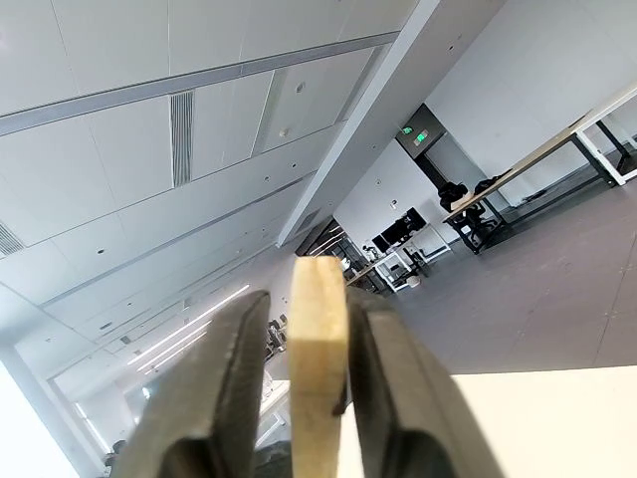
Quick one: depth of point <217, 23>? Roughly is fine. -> 1.5 m
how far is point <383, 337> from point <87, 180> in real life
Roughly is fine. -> 2.3 m
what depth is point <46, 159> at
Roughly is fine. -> 1.6 m
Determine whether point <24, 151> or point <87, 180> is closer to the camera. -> point <24, 151>
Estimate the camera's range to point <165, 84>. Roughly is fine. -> 1.6 m
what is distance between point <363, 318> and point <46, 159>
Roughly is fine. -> 2.1 m
